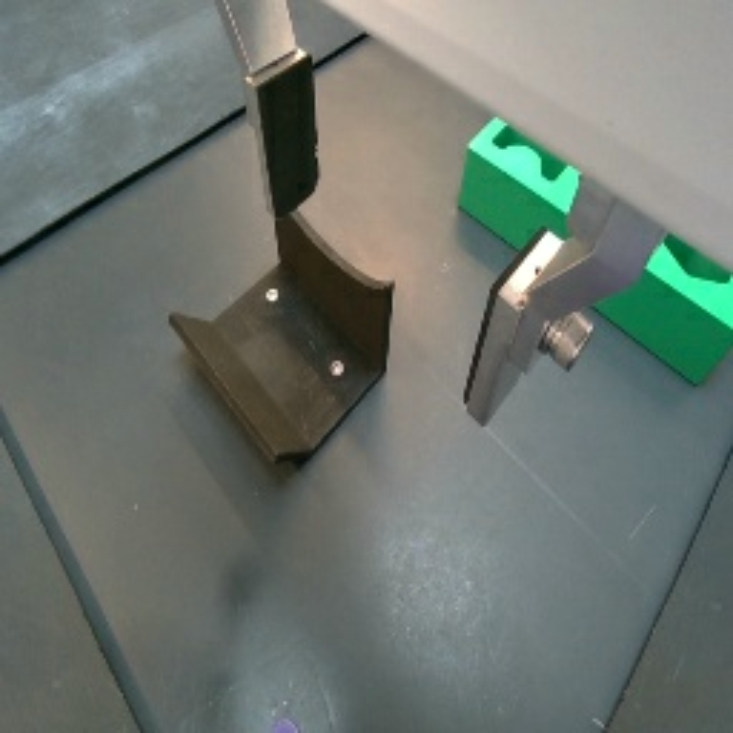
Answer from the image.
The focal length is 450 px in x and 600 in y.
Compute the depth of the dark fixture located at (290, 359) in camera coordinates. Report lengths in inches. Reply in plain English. The estimated depth of the dark fixture located at (290, 359) from the camera is 13 in.
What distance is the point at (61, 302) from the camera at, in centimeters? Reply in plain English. In camera coordinates, the point at (61, 302) has a depth of 37 cm.
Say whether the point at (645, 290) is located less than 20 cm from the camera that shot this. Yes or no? no
